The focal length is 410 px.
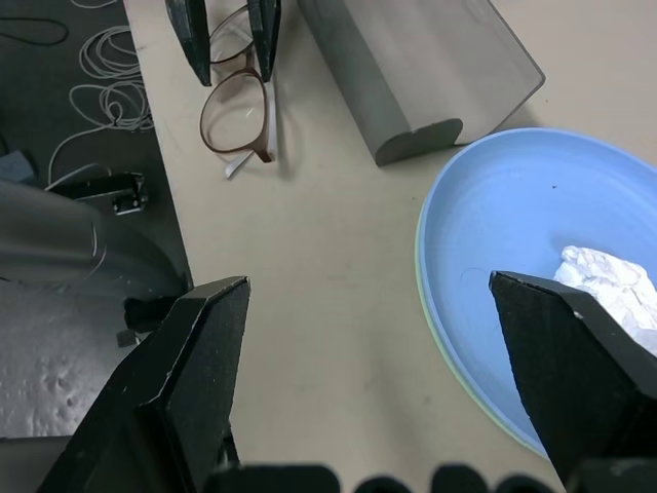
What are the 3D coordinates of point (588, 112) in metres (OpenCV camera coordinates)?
(0.198, -0.099, 0.296)

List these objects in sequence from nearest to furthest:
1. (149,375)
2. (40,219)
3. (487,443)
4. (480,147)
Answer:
(149,375) → (487,443) → (480,147) → (40,219)

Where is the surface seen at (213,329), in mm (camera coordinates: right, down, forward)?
(-20, 16, 76)

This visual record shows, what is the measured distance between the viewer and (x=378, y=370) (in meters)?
0.200

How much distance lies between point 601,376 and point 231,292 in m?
0.070

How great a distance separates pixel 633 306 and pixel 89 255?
1.517ft

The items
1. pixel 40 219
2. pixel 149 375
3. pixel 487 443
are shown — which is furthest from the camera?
pixel 40 219

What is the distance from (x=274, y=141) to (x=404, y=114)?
8.2 centimetres

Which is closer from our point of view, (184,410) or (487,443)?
(184,410)

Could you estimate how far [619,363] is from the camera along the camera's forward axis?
2.45 inches

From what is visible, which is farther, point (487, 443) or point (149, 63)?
point (149, 63)

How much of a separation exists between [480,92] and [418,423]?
0.715ft

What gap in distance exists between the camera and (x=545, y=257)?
0.230 meters

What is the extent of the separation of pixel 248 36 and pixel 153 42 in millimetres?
62

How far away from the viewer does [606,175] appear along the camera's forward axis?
0.247m

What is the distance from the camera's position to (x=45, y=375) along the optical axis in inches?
34.58

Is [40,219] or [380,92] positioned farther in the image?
[40,219]

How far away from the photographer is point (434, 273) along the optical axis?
0.685 feet

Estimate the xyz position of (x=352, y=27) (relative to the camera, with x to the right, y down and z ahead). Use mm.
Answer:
(21, -150, 274)

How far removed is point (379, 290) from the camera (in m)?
0.217

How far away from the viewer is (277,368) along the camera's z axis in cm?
19.5

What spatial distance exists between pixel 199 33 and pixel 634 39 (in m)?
0.355

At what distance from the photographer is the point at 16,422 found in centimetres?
84.0
